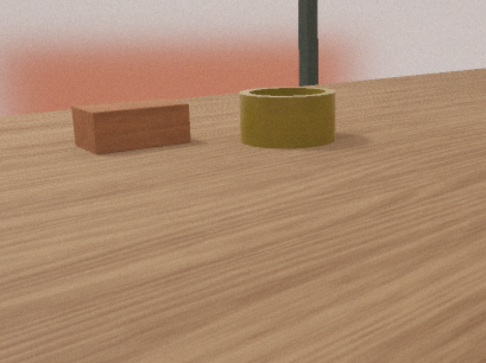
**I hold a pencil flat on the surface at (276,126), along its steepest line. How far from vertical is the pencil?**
0°

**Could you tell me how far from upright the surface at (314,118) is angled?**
0°

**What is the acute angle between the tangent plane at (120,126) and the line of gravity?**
0°

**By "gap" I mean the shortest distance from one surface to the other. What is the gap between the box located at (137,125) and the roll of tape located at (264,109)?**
49 millimetres

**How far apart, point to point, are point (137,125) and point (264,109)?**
119 millimetres

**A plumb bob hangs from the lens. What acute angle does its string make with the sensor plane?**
14°

